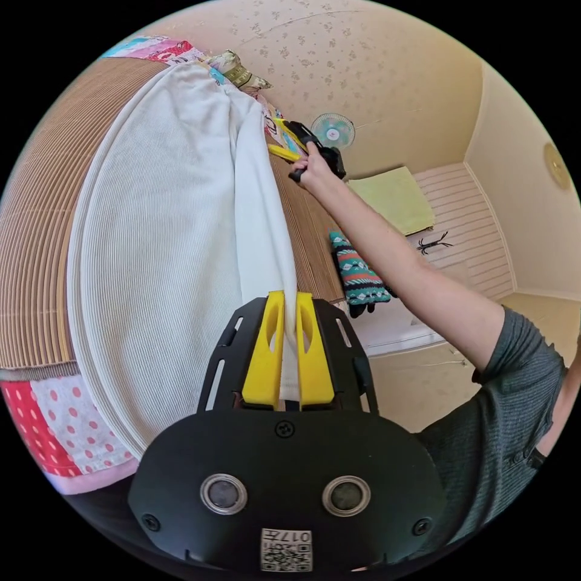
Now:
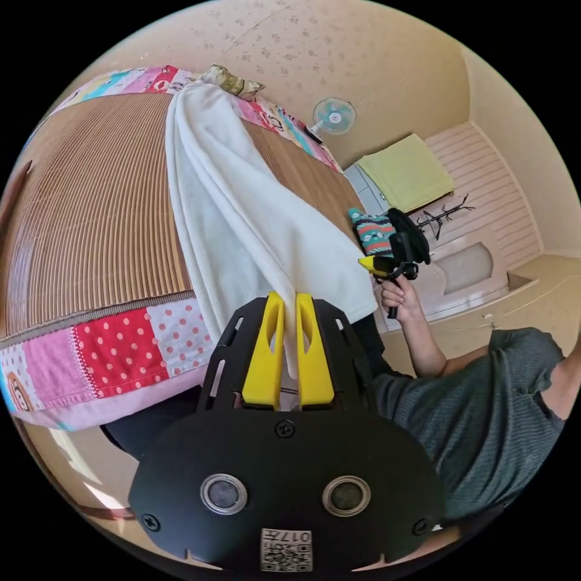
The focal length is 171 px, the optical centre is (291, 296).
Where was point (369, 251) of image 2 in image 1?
[347, 281]
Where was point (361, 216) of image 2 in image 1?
[343, 241]
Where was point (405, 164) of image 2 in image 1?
[389, 194]
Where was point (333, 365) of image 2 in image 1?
on the gripper
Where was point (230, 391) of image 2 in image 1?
on the gripper
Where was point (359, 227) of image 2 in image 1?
[339, 253]
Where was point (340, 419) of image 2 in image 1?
on the gripper
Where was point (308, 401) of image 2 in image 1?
on the gripper
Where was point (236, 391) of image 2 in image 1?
on the gripper
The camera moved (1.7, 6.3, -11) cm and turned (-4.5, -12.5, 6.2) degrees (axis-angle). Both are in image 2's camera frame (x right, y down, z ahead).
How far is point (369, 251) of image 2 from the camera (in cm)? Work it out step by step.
Match in image 1: (347, 281)
Lens distortion: too large to triangulate
Depth by eye ~ 85.0 cm
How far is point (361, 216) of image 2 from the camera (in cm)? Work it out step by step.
Match in image 1: (343, 241)
Lens distortion: too large to triangulate
Depth by eye ~ 87.2 cm
